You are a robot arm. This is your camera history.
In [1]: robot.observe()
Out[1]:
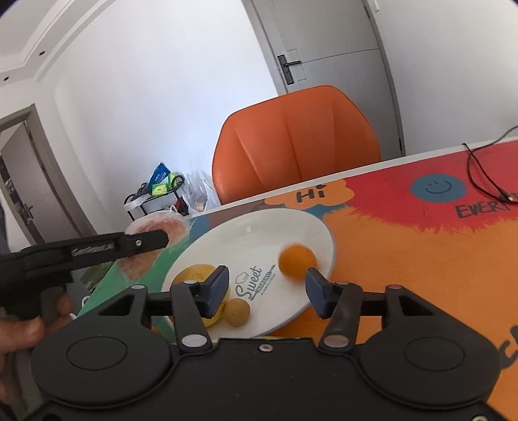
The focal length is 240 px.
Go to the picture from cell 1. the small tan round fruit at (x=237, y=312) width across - 0.024 m
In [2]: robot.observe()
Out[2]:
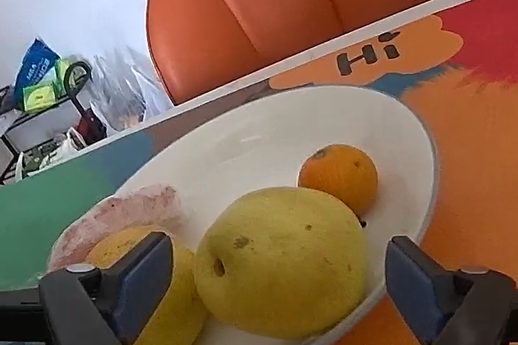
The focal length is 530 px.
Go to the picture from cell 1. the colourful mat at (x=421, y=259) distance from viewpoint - 0.213 m
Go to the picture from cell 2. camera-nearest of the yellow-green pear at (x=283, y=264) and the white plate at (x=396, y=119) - The yellow-green pear
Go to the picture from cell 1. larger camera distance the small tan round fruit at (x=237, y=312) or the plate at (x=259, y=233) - The plate
